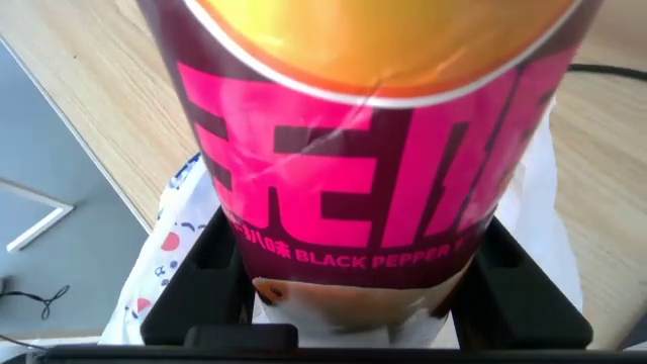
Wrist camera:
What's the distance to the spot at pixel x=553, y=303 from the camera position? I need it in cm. 7.2cm
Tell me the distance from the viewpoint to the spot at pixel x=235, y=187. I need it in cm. 6.0cm
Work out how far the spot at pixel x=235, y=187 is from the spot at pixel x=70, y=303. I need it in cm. 151.1cm
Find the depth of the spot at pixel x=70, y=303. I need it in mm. 1197mm
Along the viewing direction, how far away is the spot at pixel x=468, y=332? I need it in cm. 8.6cm
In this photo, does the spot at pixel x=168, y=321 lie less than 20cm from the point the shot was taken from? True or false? true
